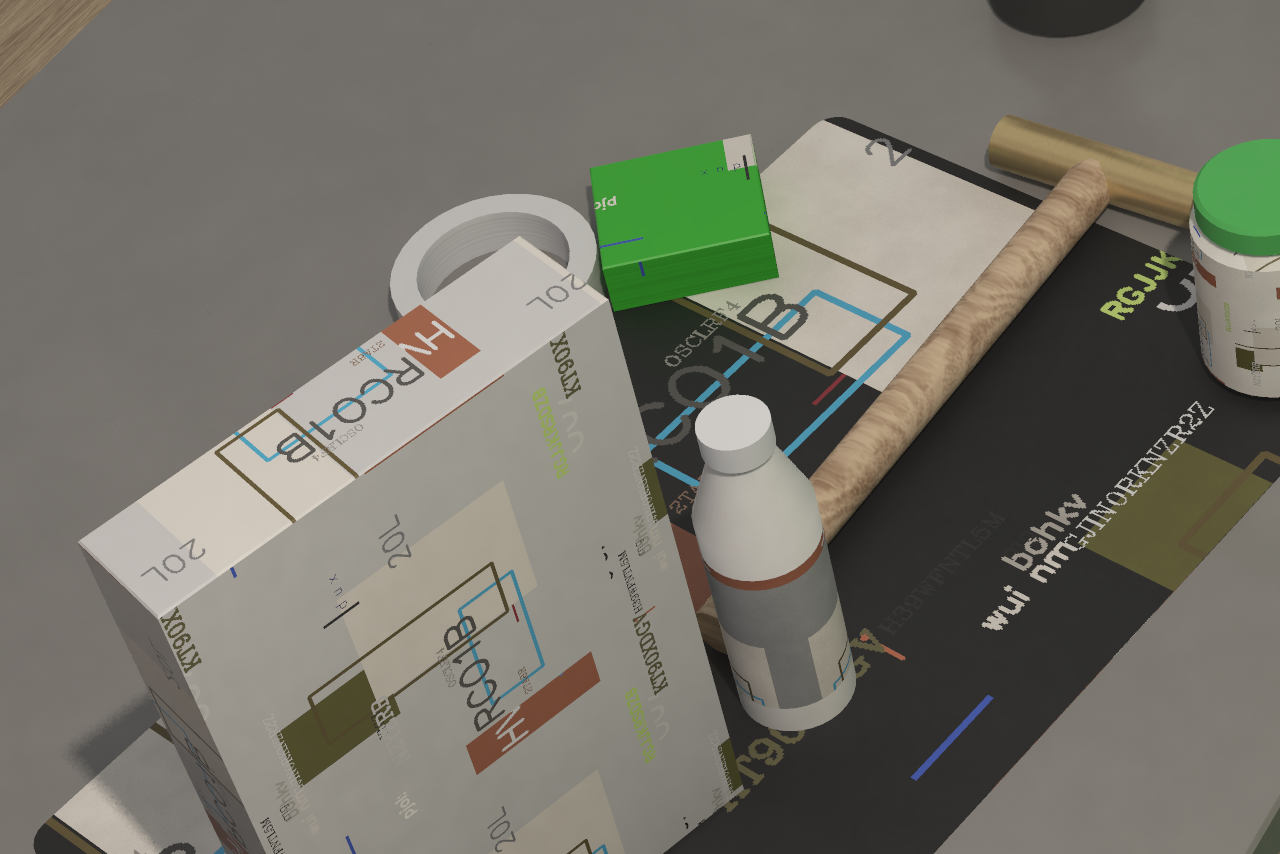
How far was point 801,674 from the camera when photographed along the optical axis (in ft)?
4.238

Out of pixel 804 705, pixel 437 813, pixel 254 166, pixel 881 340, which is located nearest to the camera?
pixel 437 813

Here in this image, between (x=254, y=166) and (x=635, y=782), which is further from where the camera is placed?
(x=254, y=166)

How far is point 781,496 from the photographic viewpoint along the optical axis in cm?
123.3

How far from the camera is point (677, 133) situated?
160.2cm

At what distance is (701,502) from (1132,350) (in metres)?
0.282

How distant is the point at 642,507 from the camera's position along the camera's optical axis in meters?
1.169

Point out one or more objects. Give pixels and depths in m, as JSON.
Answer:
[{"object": "bottle", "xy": [769, 571], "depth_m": 1.246}]

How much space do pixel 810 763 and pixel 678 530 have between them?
0.151 meters

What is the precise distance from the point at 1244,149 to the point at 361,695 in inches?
19.04

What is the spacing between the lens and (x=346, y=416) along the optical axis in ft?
3.561

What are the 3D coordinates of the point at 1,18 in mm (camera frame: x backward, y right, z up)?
(-3307, -671, 429)

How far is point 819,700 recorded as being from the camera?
51.42 inches

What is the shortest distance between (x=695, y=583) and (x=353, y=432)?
336mm

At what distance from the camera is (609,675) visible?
3.954 feet

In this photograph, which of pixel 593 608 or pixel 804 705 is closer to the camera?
pixel 593 608

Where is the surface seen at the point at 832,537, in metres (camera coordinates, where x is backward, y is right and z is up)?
(-1.376, 0.084, -0.048)

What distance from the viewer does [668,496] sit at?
1425mm
